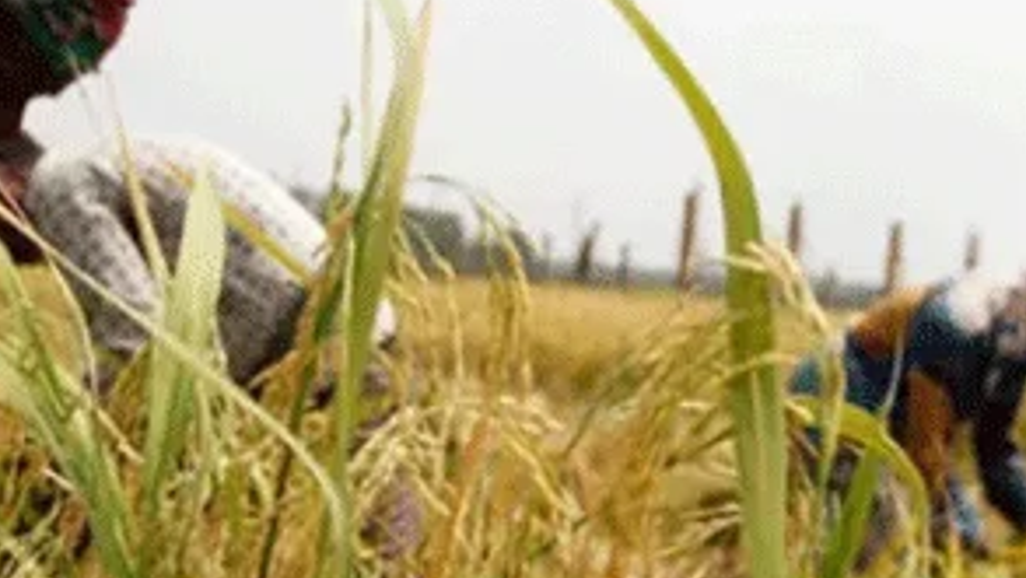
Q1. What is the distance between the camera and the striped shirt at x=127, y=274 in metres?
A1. 2.19 m

